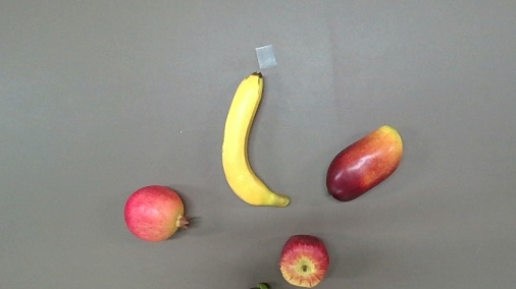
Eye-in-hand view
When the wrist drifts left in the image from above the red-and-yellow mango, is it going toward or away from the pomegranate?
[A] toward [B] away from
[A] toward
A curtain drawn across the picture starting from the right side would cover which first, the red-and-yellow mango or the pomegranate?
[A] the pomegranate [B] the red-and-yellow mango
[B] the red-and-yellow mango
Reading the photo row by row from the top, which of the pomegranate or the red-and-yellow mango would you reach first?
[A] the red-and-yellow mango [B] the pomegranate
[A] the red-and-yellow mango
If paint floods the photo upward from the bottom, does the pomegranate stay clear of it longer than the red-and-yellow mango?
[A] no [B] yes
[A] no
